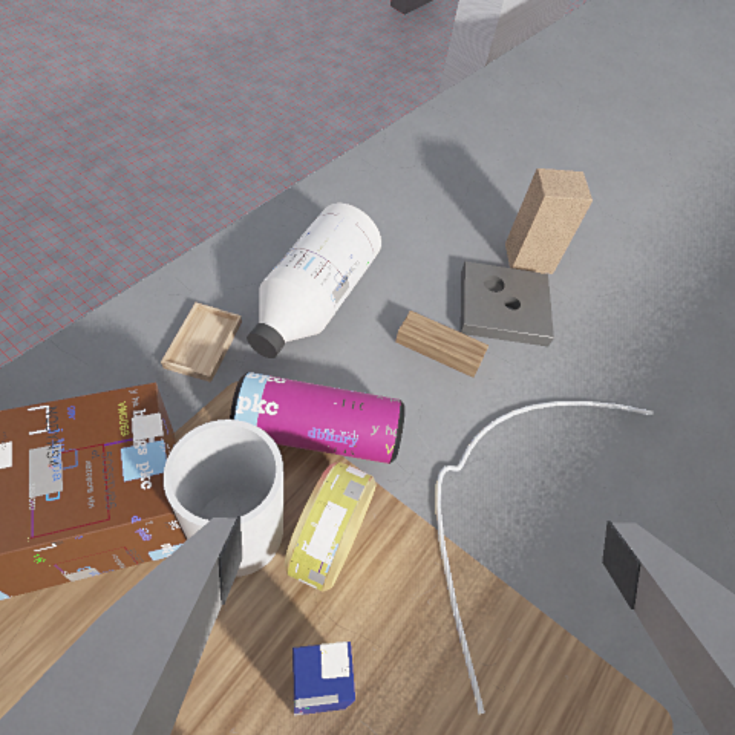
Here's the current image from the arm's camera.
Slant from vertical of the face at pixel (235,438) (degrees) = 0°
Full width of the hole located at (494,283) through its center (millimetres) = 22 mm
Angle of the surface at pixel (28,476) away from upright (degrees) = 90°
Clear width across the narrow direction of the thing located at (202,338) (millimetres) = 40 mm
